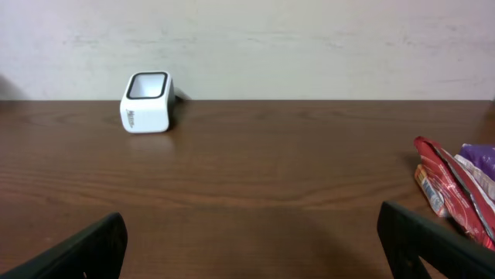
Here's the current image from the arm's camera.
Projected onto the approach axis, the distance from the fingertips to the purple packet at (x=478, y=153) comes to 21.8 centimetres.
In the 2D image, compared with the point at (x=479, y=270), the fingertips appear higher.
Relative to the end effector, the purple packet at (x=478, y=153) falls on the right.
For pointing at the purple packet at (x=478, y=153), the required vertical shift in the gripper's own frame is down.
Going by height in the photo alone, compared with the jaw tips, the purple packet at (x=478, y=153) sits higher.
